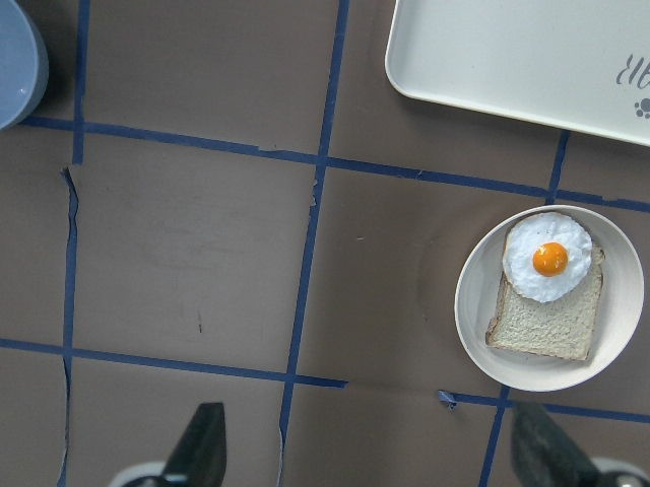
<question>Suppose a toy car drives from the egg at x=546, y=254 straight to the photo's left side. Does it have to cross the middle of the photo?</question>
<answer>yes</answer>
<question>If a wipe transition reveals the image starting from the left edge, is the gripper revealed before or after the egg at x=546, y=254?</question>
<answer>before</answer>
